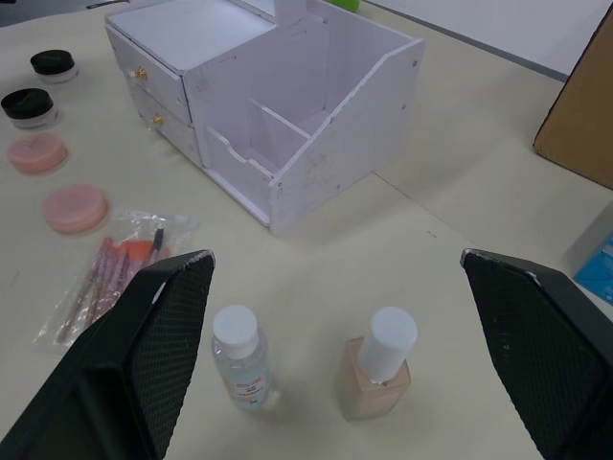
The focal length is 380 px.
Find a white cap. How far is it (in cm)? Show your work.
Position in the image: (390, 339)
Edge pixels: (367, 335), (406, 355)
Apparent span = √((406 - 367)² + (355 - 335)²) = 44 px
True span ≈ 2.1 cm
Depth = focal length × true span / apparent span = 380 × 2.1 / 44 = 18.1 cm
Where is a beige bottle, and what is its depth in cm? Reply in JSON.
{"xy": [374, 380], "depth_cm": 20.8}
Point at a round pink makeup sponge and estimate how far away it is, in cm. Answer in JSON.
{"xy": [75, 208], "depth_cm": 36.0}
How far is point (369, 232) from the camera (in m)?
0.365
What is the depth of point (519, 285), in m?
0.077
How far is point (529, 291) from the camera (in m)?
0.073
